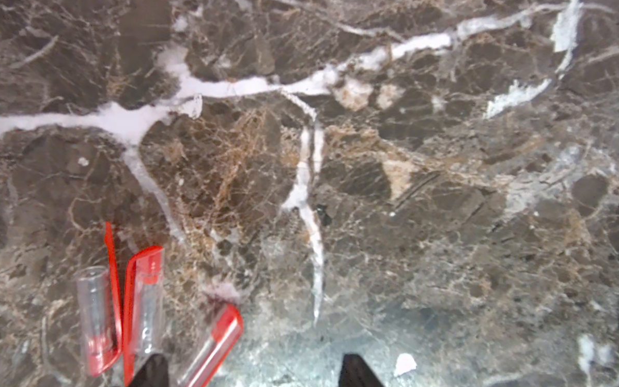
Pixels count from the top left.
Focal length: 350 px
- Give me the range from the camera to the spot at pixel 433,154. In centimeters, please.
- around 14.6 cm
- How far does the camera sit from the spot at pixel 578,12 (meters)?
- around 0.153 m
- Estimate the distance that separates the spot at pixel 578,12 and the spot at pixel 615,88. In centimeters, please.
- around 3.4 cm
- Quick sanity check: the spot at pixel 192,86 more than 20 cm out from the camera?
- no
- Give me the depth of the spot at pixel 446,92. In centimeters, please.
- around 14.4 cm
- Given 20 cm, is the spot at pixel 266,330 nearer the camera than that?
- yes
